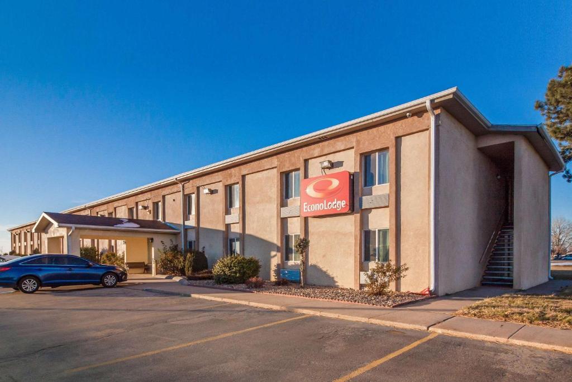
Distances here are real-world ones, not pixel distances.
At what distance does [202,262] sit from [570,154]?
902 inches

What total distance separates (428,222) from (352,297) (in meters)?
3.52

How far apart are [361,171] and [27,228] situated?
49.5m

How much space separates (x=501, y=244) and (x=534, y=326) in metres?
10.7

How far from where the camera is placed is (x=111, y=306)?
11.5m

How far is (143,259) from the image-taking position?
87.7 feet

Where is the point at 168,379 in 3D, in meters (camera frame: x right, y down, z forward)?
(-1.63, 2.63, 5.20)

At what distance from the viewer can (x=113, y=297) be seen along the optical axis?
13508 millimetres

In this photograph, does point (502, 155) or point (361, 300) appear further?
point (502, 155)

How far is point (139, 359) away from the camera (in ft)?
20.1

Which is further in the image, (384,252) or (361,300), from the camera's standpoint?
(384,252)

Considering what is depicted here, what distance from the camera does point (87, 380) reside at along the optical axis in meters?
5.21

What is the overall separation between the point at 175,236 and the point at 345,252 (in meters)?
14.4

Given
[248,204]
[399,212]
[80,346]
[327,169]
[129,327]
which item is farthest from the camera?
[248,204]

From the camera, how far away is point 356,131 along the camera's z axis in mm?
14680

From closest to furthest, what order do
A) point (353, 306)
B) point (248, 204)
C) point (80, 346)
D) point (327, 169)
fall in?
point (80, 346)
point (353, 306)
point (327, 169)
point (248, 204)

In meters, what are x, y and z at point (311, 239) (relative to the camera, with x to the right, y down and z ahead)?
(1.12, 2.10, 16.06)

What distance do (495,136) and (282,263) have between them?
34.3ft

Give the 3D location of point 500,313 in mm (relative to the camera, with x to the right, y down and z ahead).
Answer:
(4947, 2818, 8570)

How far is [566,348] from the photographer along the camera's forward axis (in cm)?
619

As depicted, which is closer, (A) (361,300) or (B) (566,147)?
(A) (361,300)

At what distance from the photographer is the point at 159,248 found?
24172 mm

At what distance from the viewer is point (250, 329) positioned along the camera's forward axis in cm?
815
